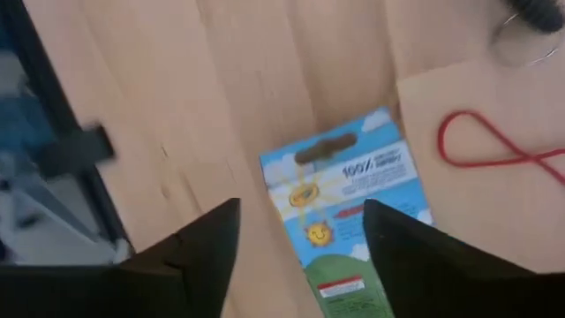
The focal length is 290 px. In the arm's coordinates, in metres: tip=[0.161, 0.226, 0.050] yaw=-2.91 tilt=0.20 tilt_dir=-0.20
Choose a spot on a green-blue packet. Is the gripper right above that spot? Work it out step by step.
Green-blue packet: at (354, 177)
Spot straight below the gripper: (314, 178)
Error right in the image ≈ 0.020 m
Error up in the image ≈ 0.001 m
Image right, in the arm's axes = (cos(yaw), sin(yaw)) = (cos(-2.91), sin(-2.91)) = (-0.973, -0.230)
Image up, in the arm's axes = (-sin(yaw), cos(yaw)) = (0.230, -0.973)
Move = error right × image right + error up × image up = 0.020 × (-0.973, -0.230) + 0.001 × (0.230, -0.973) = (-0.019, -0.006) m
New position = tip + move = (0.161, 0.226) + (-0.019, -0.006) = (0.142, 0.220) m
Length of the move = √((-0.019)² + (-0.006)²) = 0.01992 m
Lined up (within 0.02 m)? 0.01992 < 0.02, so yes
